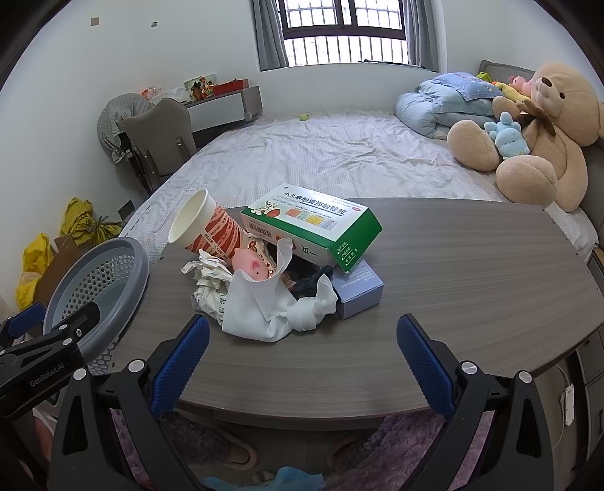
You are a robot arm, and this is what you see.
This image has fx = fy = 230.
the grey wood table @ <453, 272> observed depth: 0.238 m
range to the spot at pixel <285, 98>: 1.445 m
3D distance between the pale blue box @ <359, 291> and the spot at pixel <181, 118>: 1.286 m
the spot at pixel <300, 76> vs the spot at pixel <245, 320> depth delta: 1.137 m
the bed @ <332, 151> distance to camera: 0.799 m
pixel of the paper cup: <204, 227>
